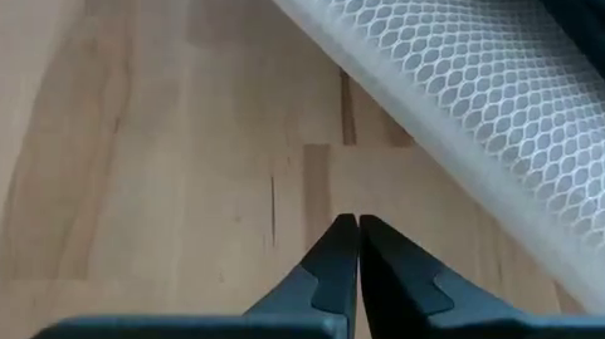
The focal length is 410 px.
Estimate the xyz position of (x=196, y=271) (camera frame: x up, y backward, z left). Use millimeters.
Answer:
(-31, -124, 32)

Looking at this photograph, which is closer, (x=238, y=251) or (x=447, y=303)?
(x=447, y=303)

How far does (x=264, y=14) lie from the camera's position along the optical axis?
0.17 metres

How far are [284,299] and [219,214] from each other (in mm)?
74

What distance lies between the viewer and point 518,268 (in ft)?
0.45

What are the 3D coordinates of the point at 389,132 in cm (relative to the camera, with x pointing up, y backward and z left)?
(1.4, -15.3, -3.3)

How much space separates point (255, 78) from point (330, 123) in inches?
1.30

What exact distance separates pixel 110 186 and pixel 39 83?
4.7cm

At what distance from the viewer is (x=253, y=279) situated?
12.6 cm

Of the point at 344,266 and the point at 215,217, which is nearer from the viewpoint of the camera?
the point at 344,266

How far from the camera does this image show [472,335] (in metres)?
0.04

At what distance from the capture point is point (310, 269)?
7.2 centimetres

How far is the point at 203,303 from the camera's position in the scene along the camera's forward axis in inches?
4.77

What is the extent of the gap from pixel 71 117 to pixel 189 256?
0.206 feet

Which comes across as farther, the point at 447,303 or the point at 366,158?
the point at 366,158

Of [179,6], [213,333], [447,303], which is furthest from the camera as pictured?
[179,6]

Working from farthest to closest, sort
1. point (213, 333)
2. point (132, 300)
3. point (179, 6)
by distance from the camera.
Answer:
point (179, 6) → point (132, 300) → point (213, 333)

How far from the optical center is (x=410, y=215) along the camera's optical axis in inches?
5.53

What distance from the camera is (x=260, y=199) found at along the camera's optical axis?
0.446 ft

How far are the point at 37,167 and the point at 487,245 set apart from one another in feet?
0.49

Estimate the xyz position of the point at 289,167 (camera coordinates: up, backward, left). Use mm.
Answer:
(1, -142, 4)

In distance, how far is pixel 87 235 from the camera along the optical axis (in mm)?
125
